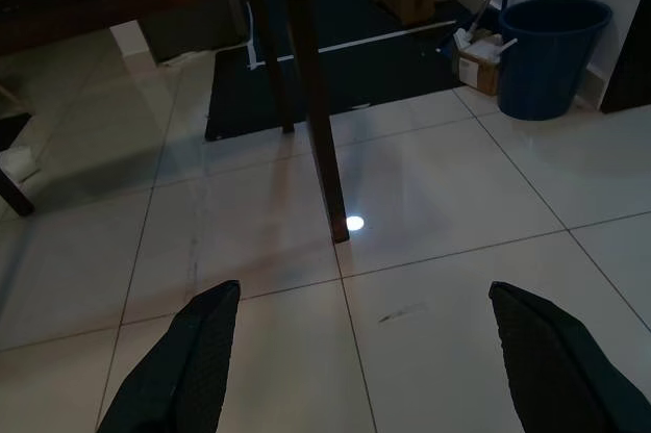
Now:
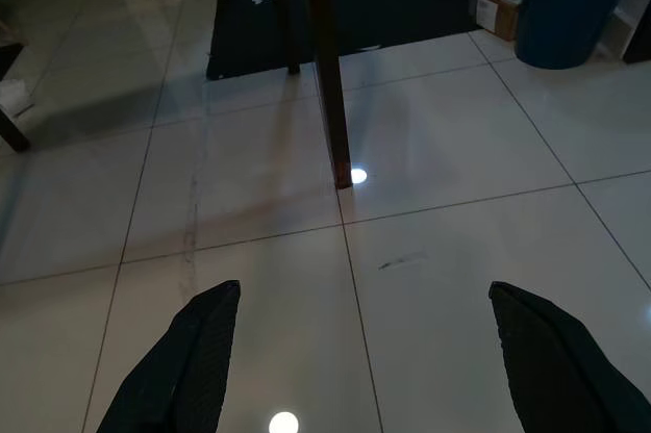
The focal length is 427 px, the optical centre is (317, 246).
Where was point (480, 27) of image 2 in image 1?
[464, 84]
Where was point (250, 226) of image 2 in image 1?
[250, 282]
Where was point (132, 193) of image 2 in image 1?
[133, 253]
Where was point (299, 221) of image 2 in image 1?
[298, 276]
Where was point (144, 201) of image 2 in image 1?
[144, 261]
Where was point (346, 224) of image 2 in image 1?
[345, 278]
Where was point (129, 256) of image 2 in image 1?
[129, 317]
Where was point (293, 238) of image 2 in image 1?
[292, 294]
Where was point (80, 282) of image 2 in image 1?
[79, 346]
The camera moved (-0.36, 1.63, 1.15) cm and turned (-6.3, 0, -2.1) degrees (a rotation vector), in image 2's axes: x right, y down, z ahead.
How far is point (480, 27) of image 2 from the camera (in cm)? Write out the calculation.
In image 1: (464, 84)
Lens distortion: small
Without the rotation = (464, 84) rotated by (6.3, 0, 2.1) degrees = (478, 34)
Disparity in y = 34 - 27 = 7 px, too small to triangulate
Estimated depth ≈ 141.2 cm
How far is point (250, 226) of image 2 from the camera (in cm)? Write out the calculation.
In image 1: (250, 282)
Lens distortion: small
Without the rotation = (250, 282) rotated by (6.3, 0, 2.1) degrees = (250, 233)
Disparity in y = 233 - 226 = 7 px, too small to triangulate
Estimated depth ≈ 104.7 cm
